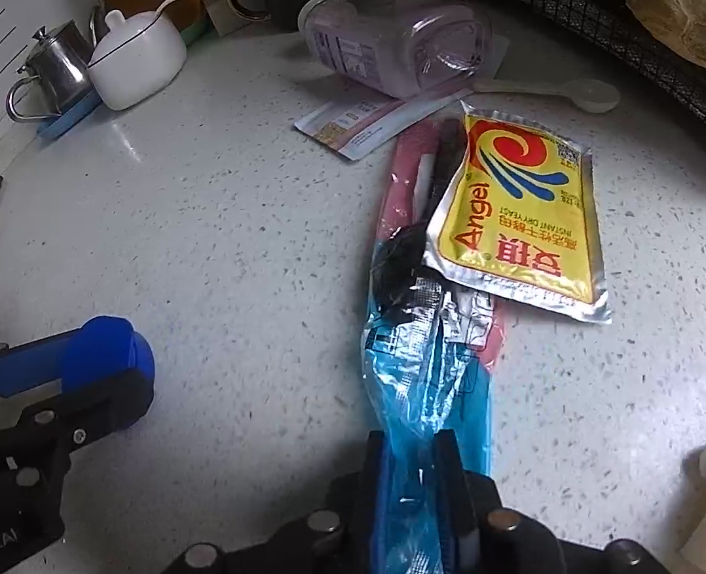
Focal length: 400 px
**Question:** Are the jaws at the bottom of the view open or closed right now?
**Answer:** Mostly closed, pinching plastic

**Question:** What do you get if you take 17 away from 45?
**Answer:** 28

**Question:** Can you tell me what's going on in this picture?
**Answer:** A robot gripper holds a crinkled blue and pink plastic package on a speckled white counter, with a yellow yeast packet, a clear jar, a white spoon and some pots around it.

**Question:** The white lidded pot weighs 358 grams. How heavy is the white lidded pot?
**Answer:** 358 grams

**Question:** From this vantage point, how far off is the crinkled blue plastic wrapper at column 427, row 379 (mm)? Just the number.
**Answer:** 116

